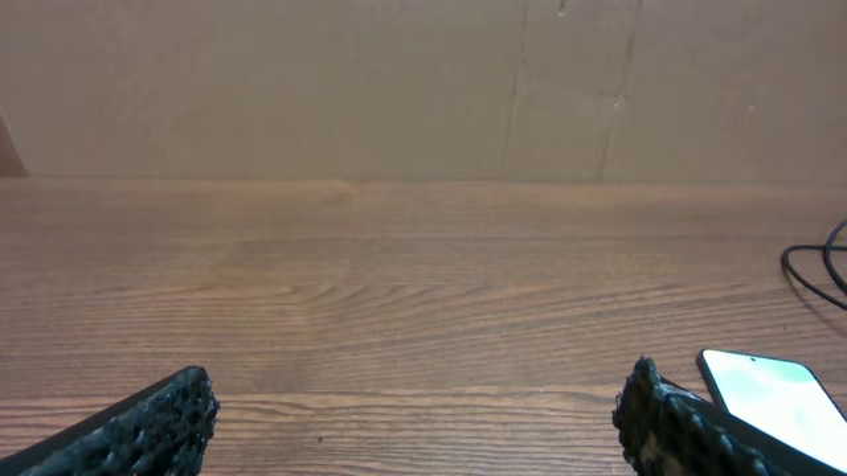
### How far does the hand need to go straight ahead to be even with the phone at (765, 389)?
It's 0.15 m.

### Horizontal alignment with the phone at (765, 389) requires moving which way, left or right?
Hmm, right.

